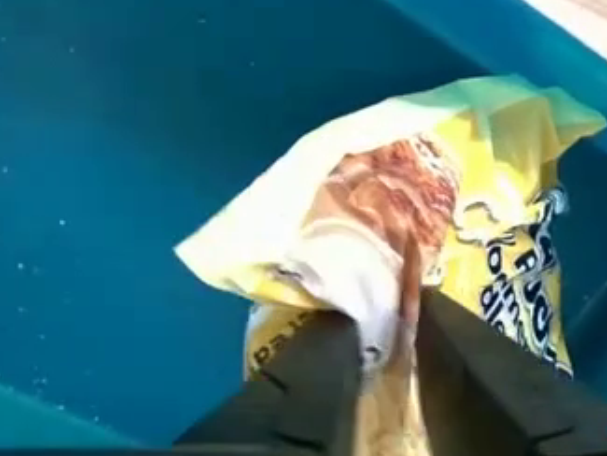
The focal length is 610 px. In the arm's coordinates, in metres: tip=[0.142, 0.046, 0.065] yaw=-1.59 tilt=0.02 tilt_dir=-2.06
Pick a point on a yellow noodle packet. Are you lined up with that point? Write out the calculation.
Yellow noodle packet: at (411, 197)
Spot straight below the gripper: (399, 324)
Gap right in the picture ≈ 0.001 m
Gap up in the picture ≈ 0.024 m
Picture right, in the arm's axes = (cos(yaw), sin(yaw)) = (cos(-1.59), sin(-1.59)) = (-0.019, -1.000)
Picture up, in the arm's axes = (-sin(yaw), cos(yaw)) = (1.000, -0.019)
Move = gap right × picture right + gap up × picture up = 0.001 × (-0.019, -1.000) + 0.024 × (1.000, -0.019) = (0.024, -0.001) m
Goal = tip + move = (0.142, 0.046) + (0.024, -0.001) = (0.166, 0.045) m
Distance to move = √(0.024² + (-0.001)²) = 0.024 m
Lined up (within 0.02 m)? 0.024 ≥ 0.02, so no
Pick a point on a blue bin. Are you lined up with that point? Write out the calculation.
Blue bin: at (47, 57)
Spot straight below the gripper: (399, 324)
Gap right in the picture ≈ -0.088 m
Gap up in the picture ≈ 0.039 m
Picture right, in the arm's axes = (cos(yaw), sin(yaw)) = (cos(-1.59), sin(-1.59)) = (-0.019, -1.000)
Picture up, in the arm's axes = (-sin(yaw), cos(yaw)) = (1.000, -0.019)
Move = gap right × picture right + gap up × picture up = -0.088 × (-0.019, -1.000) + 0.039 × (1.000, -0.019) = (0.041, 0.087) m
Goal = tip + move = (0.142, 0.046) + (0.041, 0.087) = (0.183, 0.133) m
Distance to move = √(0.041² + 0.087²) = 0.096 m
Lined up (within 0.02 m)? 0.096 ≥ 0.02, so no
